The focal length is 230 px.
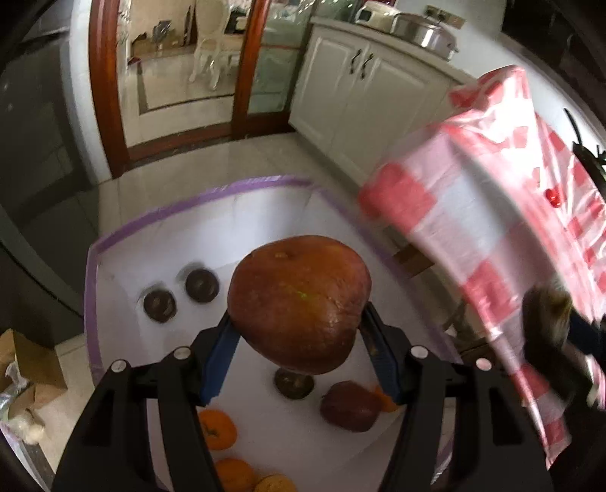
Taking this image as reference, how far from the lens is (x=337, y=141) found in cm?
104.9

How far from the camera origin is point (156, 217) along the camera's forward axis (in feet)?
0.580

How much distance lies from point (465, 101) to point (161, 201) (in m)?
1.098

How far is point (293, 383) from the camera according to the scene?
0.680 feet

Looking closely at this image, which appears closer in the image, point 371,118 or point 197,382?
point 197,382

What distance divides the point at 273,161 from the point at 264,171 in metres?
0.107

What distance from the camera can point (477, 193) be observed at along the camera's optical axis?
134 millimetres

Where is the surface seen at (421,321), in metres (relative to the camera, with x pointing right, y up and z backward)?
(0.111, -0.067, -0.190)

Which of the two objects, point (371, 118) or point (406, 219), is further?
point (371, 118)

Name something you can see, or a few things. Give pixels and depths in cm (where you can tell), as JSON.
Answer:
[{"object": "smaller red fruit", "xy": [350, 407], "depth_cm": 18.4}, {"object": "wood-framed glass door", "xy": [246, 62]}, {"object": "large brown-red pomegranate", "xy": [299, 303], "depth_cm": 7.9}, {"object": "white purple-rimmed bin", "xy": [159, 235], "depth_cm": 19.3}, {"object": "red-and-white checked cloth", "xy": [492, 227], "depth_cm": 13.0}, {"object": "cardboard box", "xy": [27, 363]}]

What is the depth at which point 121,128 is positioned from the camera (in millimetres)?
780

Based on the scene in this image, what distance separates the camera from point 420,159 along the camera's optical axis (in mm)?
151

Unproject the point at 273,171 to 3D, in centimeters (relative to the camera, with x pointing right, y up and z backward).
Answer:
(-14.8, 40.5, -115.6)

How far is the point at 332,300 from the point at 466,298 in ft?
0.415

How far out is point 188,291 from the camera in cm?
24.1

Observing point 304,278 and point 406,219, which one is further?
point 406,219

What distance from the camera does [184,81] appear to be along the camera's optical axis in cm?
162.3

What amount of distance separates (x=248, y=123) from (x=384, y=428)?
59.64 inches
